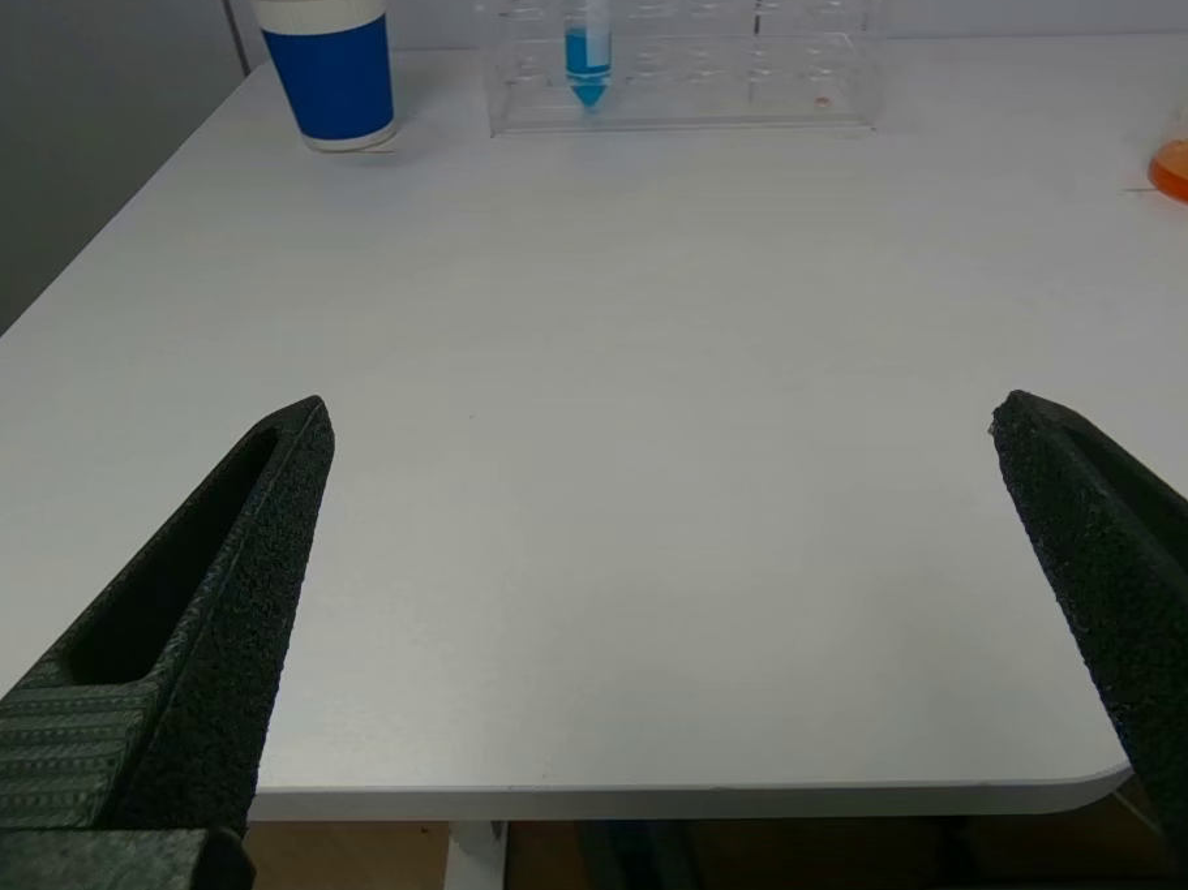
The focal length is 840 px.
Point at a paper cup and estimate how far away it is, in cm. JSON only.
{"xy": [351, 51], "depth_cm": 47.8}
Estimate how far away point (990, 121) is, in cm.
51.9
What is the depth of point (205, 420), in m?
0.327
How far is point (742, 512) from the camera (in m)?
0.282
